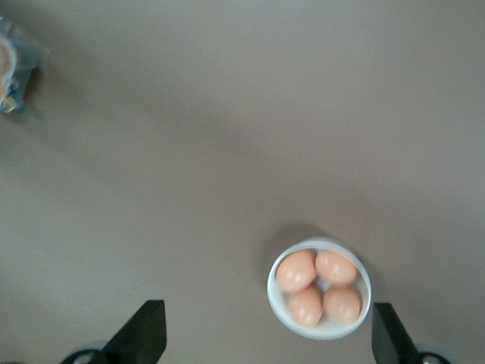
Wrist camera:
[request] Distance, the bowl at (x=330, y=329) to the orange-brown egg at (x=296, y=273) in cm? No need to be exact. Write numbers in words.
[reply] nine centimetres
[request] is the orange-brown egg at (x=296, y=273) thinner than 5.9 centimetres across
[reply] yes
[request] Quick one: depth of the orange-brown egg at (x=296, y=273) in cm? No need to be exact. Write numbers in words.
[reply] forty centimetres
